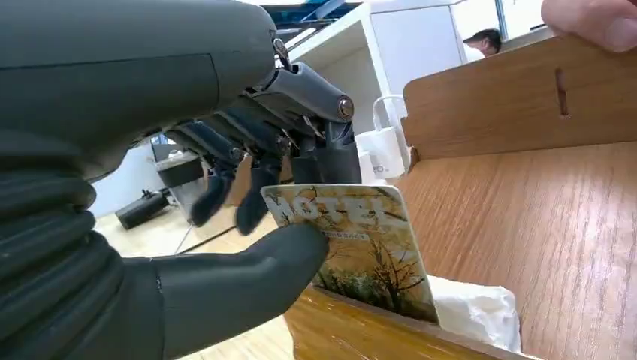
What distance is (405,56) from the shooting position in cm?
41.1

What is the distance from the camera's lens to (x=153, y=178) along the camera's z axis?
1.434m

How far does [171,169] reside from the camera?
24.74 inches

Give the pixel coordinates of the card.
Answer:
[360,251]

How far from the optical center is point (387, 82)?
0.395 m

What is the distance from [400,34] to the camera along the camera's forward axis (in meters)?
0.407

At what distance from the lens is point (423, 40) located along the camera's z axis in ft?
1.409
